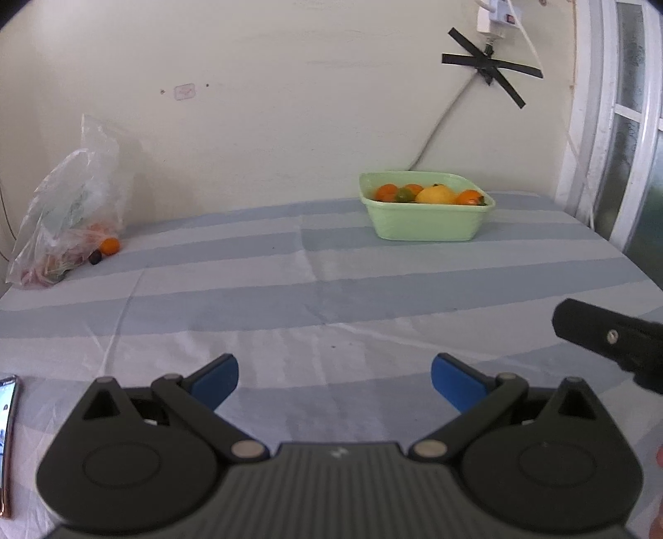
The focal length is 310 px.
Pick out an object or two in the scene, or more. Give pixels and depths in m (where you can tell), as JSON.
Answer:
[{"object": "small orange fruit", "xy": [110, 246], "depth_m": 0.383}, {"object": "clear crumpled plastic bag", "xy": [68, 216]}, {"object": "pale green rectangular plastic basket", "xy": [427, 220], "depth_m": 0.346}, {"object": "blue-and-white striped cloth", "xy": [315, 290], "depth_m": 0.298}]

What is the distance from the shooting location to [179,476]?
0.151 feet

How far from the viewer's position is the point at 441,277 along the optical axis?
1.011 feet

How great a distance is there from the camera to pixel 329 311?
0.899 feet

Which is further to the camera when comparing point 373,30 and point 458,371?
point 373,30

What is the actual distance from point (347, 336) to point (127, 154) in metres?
0.478

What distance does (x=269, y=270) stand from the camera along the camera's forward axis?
0.330 metres

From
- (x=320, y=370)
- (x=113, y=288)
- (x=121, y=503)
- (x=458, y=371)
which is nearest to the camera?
(x=121, y=503)

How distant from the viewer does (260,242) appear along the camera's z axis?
38.4 cm

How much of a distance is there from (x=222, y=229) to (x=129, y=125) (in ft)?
0.847

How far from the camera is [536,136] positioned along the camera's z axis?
1.570 feet

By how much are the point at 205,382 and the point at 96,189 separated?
46.5 centimetres

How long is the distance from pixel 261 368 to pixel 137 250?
0.318 m

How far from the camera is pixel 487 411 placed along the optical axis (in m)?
0.071

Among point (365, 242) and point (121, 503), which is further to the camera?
point (365, 242)

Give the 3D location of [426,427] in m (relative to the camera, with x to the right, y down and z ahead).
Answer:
(0.057, 0.094, 0.182)

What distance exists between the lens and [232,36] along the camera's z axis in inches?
12.80

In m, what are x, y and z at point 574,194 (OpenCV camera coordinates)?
(0.525, -0.204, 0.523)
